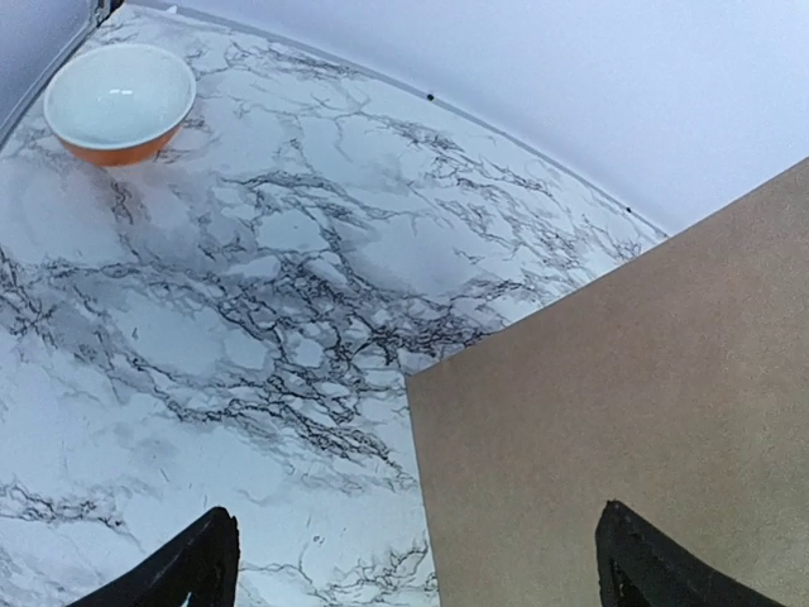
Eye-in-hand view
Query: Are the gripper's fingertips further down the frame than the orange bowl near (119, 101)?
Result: Yes.
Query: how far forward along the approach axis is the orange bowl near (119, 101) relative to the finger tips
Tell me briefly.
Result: Still 24.1 cm.
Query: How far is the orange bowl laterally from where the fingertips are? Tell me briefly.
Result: 23.6 cm left, more or less.
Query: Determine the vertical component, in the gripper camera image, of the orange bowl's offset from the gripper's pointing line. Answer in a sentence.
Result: It's 13.2 cm up.
